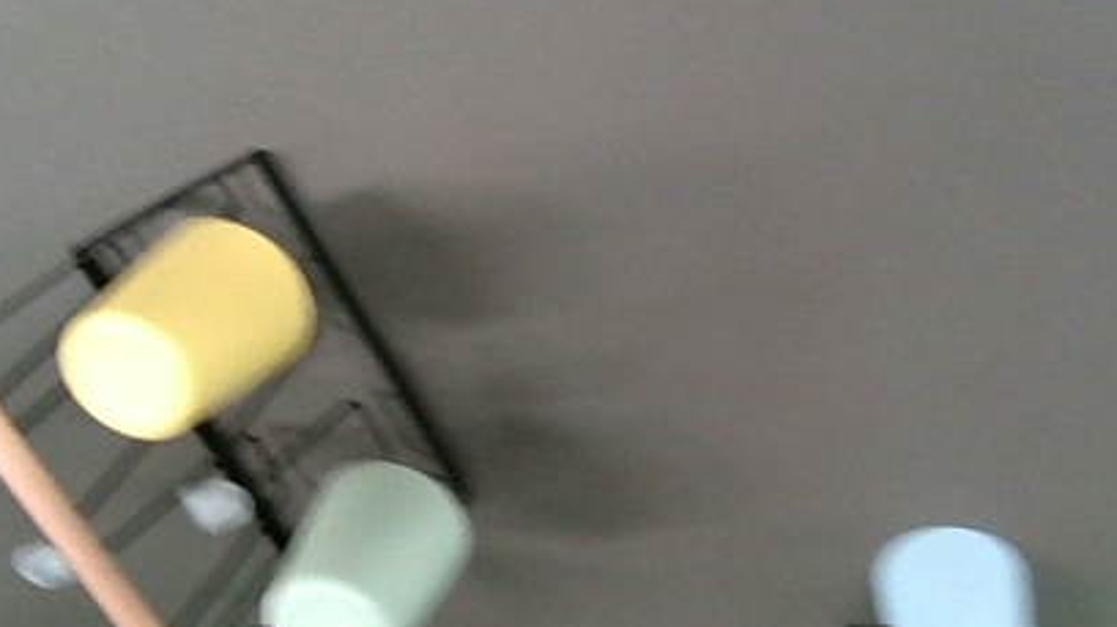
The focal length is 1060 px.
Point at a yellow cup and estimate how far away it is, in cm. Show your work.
Pixel: (184, 327)
Opposite edges: (97, 417), (282, 250)
Size in the image = √((282 − 97)² + (417 − 250)²) = 249 px
Real size ≈ 10.4 cm
Depth = focal length × real size / size in the image = 1060 × 10.4 / 249 = 44.3 cm
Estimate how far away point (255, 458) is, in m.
0.624
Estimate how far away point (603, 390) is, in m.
0.569
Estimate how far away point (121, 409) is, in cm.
42.9
